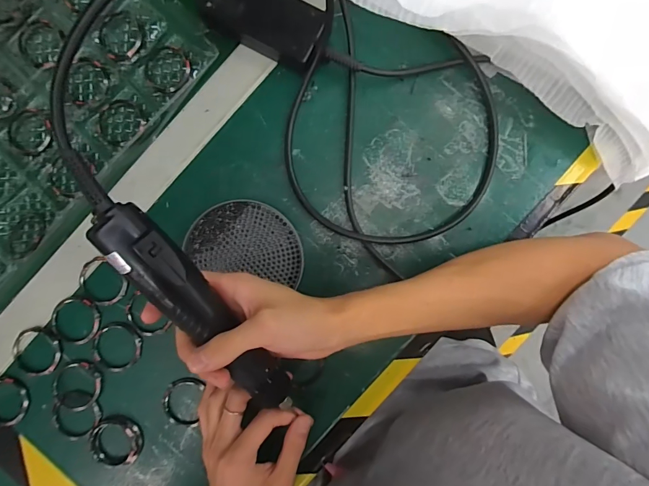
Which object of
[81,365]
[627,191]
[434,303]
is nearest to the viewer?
[434,303]

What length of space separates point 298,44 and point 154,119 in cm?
16.1

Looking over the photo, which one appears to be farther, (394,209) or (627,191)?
(627,191)

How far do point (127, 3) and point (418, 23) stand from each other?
289mm

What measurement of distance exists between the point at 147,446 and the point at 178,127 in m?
0.320

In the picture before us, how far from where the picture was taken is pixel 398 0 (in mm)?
324

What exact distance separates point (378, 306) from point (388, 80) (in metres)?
0.221

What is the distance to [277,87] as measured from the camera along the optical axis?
0.372 m

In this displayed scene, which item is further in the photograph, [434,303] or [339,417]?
[339,417]

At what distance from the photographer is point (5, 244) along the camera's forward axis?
37.7 cm

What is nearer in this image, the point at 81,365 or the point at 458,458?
the point at 458,458

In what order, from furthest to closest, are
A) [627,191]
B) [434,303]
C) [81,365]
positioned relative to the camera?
[627,191] > [81,365] > [434,303]

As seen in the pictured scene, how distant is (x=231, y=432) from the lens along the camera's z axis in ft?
1.079

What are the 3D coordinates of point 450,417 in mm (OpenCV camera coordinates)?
(114, 158, 348)

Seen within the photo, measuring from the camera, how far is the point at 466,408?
1.111ft

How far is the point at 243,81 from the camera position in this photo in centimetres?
37.3

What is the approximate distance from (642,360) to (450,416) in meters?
0.158

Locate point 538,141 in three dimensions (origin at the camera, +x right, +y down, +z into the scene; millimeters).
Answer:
(210, -100, 378)

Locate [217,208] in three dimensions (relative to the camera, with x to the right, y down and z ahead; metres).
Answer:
(-0.103, -0.033, 0.359)

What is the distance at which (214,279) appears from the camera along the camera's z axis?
11.38 inches

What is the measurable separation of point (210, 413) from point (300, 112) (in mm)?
296

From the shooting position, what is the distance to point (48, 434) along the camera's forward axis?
37.3 cm

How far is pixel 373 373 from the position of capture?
0.378 meters
